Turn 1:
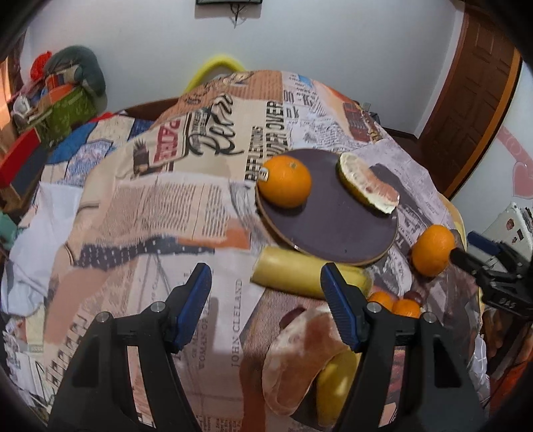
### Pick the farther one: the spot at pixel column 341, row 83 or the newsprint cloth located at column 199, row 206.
the spot at pixel column 341, row 83

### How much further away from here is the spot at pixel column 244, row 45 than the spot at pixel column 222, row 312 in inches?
33 inches

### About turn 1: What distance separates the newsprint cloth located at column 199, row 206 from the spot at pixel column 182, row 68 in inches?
53 inches

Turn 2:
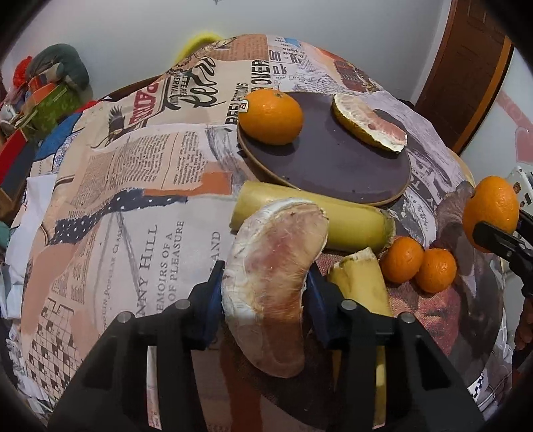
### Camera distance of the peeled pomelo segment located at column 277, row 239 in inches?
4 inches

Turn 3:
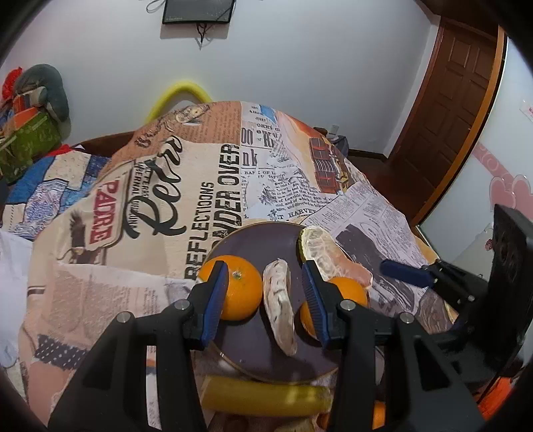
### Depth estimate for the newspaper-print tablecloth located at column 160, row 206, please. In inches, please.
11 inches

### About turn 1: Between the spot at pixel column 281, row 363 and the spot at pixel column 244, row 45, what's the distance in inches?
59 inches

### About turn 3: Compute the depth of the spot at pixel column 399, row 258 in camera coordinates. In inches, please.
12 inches

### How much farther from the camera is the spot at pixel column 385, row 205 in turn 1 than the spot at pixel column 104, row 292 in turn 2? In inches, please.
6 inches

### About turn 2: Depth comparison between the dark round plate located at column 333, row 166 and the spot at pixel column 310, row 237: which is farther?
the dark round plate located at column 333, row 166

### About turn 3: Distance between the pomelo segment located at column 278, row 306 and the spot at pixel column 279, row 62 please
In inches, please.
57 inches

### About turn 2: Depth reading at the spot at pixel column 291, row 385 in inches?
3 inches

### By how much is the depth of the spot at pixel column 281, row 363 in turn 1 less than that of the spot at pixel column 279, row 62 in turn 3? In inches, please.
38 inches

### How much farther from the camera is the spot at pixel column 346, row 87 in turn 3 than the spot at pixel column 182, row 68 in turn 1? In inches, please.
13 inches

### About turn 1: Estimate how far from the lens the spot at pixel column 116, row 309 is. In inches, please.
6 inches

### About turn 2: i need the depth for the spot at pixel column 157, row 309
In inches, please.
4 inches

